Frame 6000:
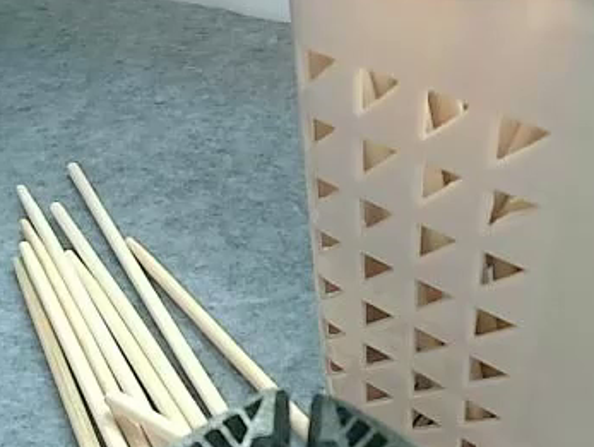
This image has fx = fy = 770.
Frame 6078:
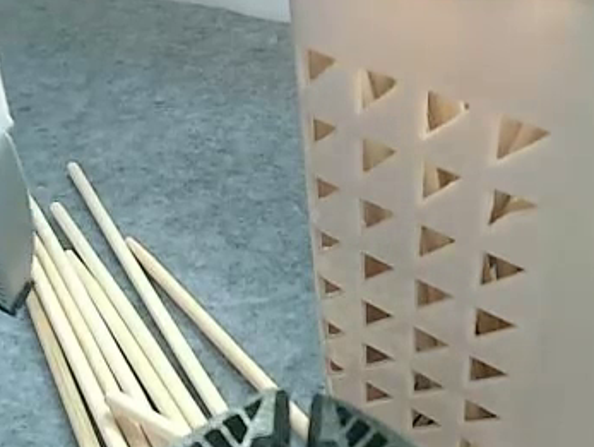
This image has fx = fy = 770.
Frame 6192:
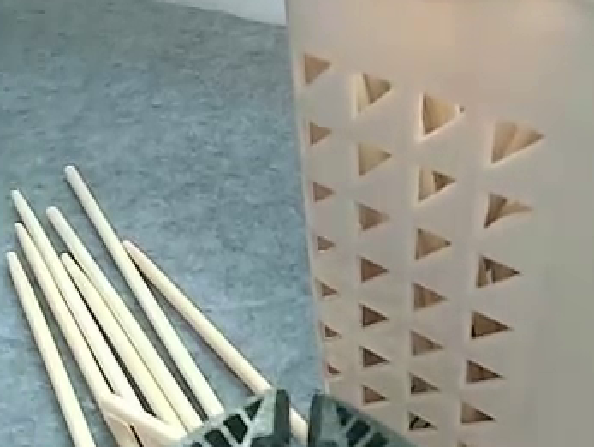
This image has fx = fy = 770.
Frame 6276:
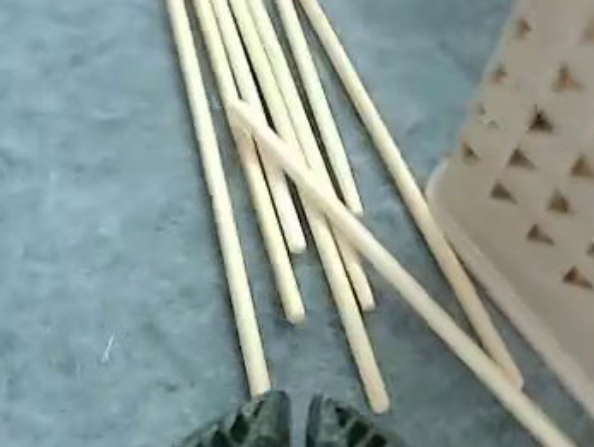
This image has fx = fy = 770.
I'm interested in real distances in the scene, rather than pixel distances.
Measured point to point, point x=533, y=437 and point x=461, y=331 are 36 millimetres apart.
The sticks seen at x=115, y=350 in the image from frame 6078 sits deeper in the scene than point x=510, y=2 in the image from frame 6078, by 148 millimetres.
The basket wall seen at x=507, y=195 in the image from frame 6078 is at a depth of 144 millimetres.
